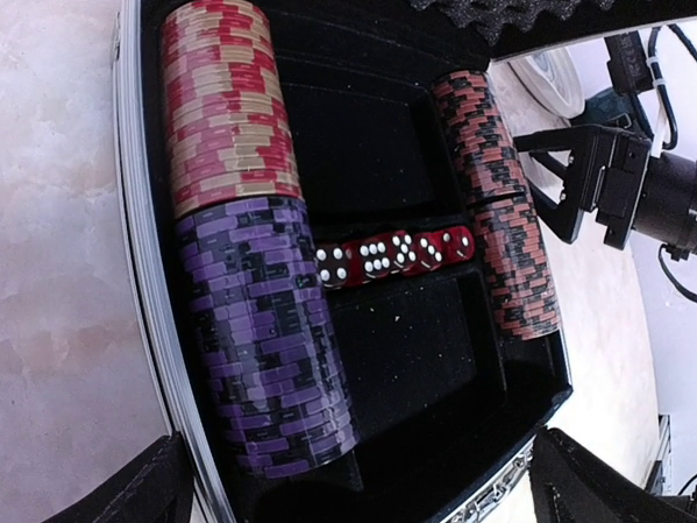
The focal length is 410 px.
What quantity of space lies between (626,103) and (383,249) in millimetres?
399

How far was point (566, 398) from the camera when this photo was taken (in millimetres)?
194

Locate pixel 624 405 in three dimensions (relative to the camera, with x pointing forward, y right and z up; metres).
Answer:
(0.361, 0.301, -0.159)

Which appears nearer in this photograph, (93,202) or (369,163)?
(93,202)

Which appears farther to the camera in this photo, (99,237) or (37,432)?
(99,237)

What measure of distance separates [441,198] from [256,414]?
0.141m

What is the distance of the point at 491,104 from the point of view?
0.612ft

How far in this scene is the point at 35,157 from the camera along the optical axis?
3.98 inches

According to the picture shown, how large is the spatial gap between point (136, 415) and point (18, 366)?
3.9 cm

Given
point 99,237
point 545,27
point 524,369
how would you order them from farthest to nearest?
point 524,369 > point 545,27 > point 99,237

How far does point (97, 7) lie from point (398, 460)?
22.1cm

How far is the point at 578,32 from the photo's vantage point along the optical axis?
0.504ft

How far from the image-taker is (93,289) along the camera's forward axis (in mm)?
107

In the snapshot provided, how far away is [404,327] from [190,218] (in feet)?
0.361

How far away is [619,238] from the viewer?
197 millimetres

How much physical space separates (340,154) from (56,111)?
113 mm

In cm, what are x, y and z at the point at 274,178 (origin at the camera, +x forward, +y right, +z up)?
(9.7, -1.8, 2.0)

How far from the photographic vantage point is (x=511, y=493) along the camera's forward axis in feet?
0.678

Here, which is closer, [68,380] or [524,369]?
[68,380]

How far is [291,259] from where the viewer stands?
96mm

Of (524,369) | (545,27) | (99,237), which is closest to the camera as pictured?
(99,237)

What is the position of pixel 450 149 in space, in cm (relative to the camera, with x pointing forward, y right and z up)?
(18.8, 4.9, 5.3)

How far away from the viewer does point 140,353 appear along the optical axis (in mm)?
112
